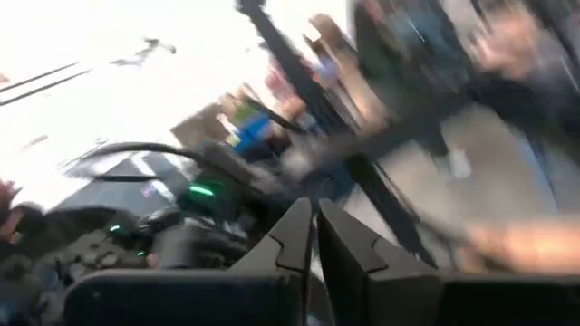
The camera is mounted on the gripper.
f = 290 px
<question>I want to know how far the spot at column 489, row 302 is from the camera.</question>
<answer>0.035 metres.</answer>
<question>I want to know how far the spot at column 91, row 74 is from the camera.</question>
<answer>2.355 metres.</answer>
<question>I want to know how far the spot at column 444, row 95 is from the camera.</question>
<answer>0.287 metres.</answer>
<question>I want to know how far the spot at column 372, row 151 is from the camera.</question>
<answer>0.295 metres.</answer>
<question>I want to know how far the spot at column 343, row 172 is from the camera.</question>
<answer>0.288 metres.</answer>
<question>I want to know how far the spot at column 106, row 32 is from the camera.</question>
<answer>2.398 metres.</answer>
